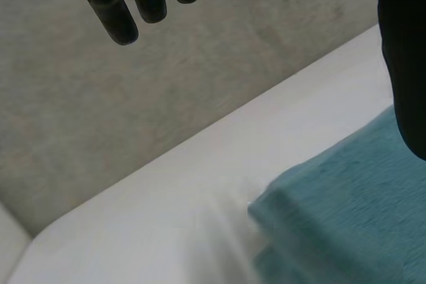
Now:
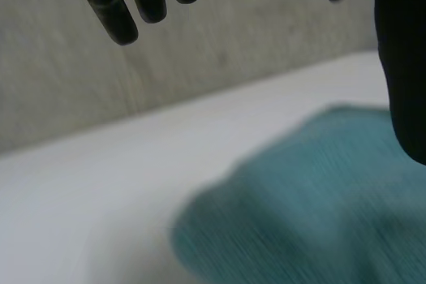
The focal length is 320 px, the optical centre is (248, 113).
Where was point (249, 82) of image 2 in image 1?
[368, 27]
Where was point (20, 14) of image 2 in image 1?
[172, 18]
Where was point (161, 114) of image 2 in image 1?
[300, 75]
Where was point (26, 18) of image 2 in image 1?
[177, 20]
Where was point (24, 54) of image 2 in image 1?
[182, 51]
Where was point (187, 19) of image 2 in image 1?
out of view
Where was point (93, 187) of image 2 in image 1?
[289, 138]
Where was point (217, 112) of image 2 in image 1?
[356, 59]
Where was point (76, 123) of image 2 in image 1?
[232, 101]
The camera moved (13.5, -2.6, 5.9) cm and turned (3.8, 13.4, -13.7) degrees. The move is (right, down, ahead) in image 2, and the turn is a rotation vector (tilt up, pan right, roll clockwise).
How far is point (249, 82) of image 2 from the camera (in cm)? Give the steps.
In image 1: (368, 27)
Lens distortion: small
Corrected for the turn = (368, 27) rotated by (-3.8, -13.4, 13.7) degrees = (301, 74)
Disparity in x = 301 − 249 = 52 px
Pixels from centre = 301 − 248 = 53 px
Depth = (focal length × move right − pixels from centre × move ahead) / disparity = (320 × 13.5 − 53 × 5.9) / 52 = (4320 − 312.7) / 52 = 4007.3 / 52 = 77.1 cm
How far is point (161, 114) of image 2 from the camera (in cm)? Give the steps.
In image 1: (300, 75)
Lens distortion: small
Corrected for the turn = (300, 75) rotated by (-3.8, -13.4, 13.7) degrees = (230, 101)
Disparity in x = 230 − 161 = 69 px
Pixels from centre = 230 − 248 = -18 px
Depth = (focal length × move right − pixels from centre × move ahead) / disparity = (320 × 13.5 − (-18) × 5.9) / 69 = (4320 − (-106.2)) / 69 = 4426.2 / 69 = 64.1 cm
